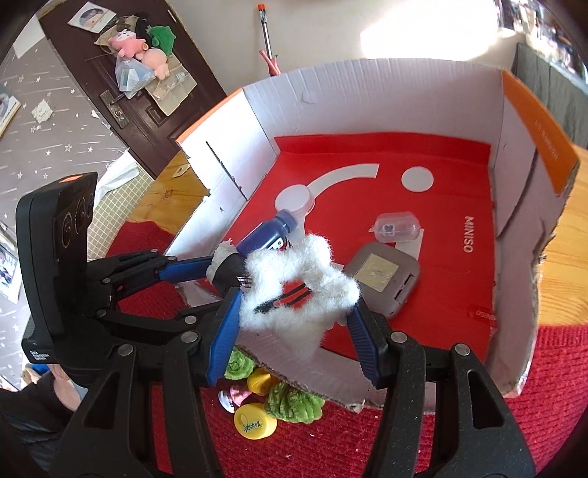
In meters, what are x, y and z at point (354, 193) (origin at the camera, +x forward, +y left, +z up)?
(0.207, -0.059, 0.039)

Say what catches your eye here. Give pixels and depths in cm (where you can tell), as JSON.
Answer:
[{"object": "clear plastic case", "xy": [396, 226]}, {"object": "white fluffy hair clip", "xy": [294, 289], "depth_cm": 11.5}, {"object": "grey square box", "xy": [381, 276], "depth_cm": 13.2}, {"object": "roll", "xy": [228, 270], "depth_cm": 16.4}]

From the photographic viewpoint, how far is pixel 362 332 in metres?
0.08

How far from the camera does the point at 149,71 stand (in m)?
0.78

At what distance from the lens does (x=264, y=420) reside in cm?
11.4

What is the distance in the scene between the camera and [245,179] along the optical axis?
25.9 centimetres

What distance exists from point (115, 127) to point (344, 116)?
1.25m

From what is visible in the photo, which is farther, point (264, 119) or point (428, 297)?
point (264, 119)

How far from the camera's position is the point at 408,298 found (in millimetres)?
133

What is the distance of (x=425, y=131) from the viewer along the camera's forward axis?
172 mm

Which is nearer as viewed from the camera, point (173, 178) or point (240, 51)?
point (173, 178)

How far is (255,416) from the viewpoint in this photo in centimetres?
11.6

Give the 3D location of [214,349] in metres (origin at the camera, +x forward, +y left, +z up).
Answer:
(0.070, 0.028, -0.041)

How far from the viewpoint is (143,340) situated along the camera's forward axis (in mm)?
98

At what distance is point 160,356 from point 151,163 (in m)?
1.35

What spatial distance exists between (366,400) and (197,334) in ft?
0.24

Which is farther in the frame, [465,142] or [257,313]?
[465,142]

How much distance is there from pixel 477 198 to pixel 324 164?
0.545 feet
